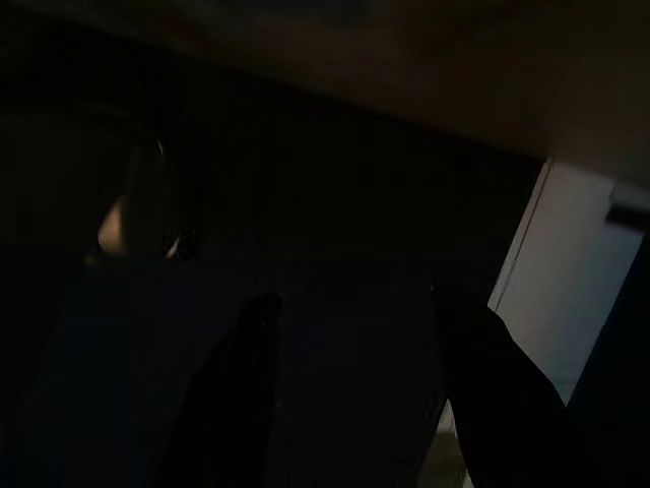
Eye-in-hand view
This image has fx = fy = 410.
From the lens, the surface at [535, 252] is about 727 mm away.
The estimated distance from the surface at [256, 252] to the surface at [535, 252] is 487 mm.
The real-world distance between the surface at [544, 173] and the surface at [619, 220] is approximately 177 mm.
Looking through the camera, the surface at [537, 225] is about 712 mm away.
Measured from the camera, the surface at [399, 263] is 681 mm away.
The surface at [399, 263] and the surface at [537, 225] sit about 256 mm from each other.
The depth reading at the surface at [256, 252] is 641 mm.
